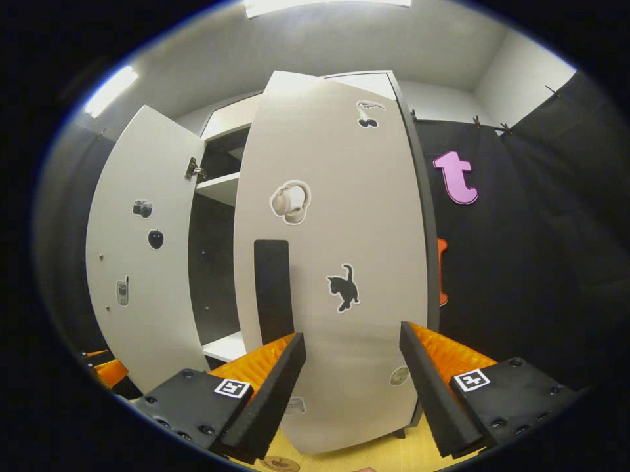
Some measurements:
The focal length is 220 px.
Prompt: Distance, the surface at column 480, row 303 to the surface at column 210, row 329? Give it in cm. Tell me briefly.
Response: Roughly 101.4 cm.

Prompt: Please determine whether the surface at column 169, row 193 is closer to the camera than the surface at column 456, row 283.
Response: Yes.

Prompt: How far apart are the surface at column 206, row 207 and the surface at column 197, row 173 in real space, point to point? Give it in cm. Tell me briefly.
Response: approx 12.3 cm

Prompt: I wonder if the surface at column 197, row 173 is further away from the camera than the surface at column 409, row 99.
Response: No.

